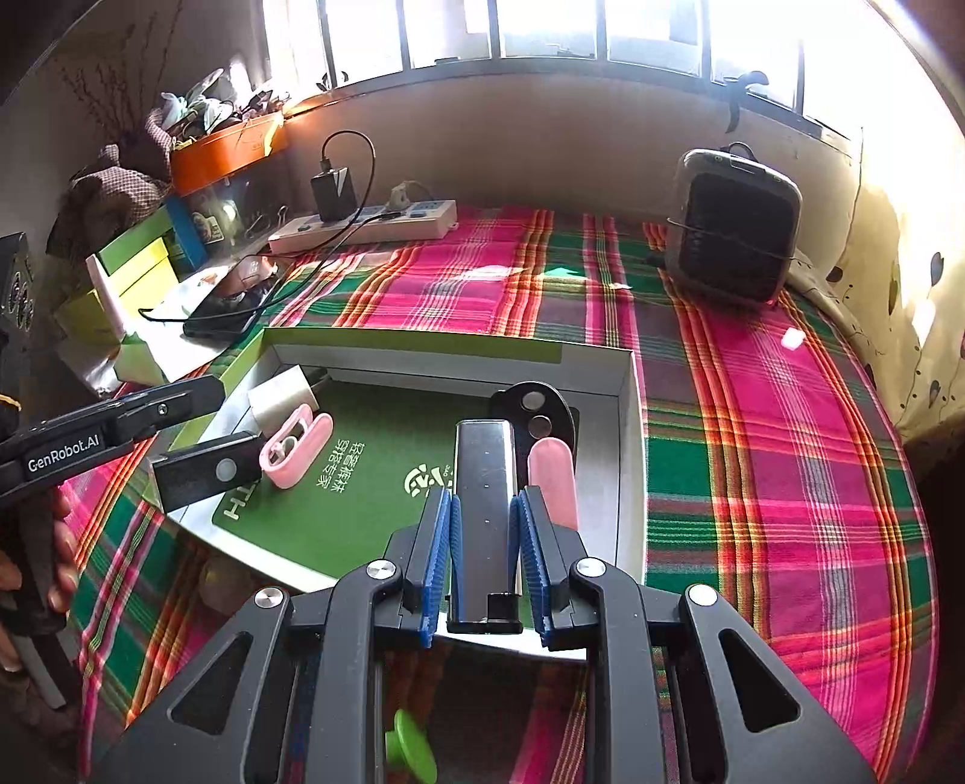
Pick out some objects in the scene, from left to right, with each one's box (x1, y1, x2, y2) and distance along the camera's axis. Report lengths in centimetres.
black speaker: [152, 431, 265, 512], 13.3 cm
green and white box: [169, 327, 647, 592], 21.3 cm
orange planter: [171, 112, 286, 196], 36.9 cm
black smartphone: [183, 254, 293, 343], 27.5 cm
white power strip: [268, 200, 457, 254], 36.6 cm
black power adapter: [311, 158, 358, 222], 37.8 cm
white power adapter: [385, 180, 435, 212], 39.6 cm
black round object: [489, 381, 577, 489], 17.0 cm
black speaker: [665, 150, 802, 306], 21.8 cm

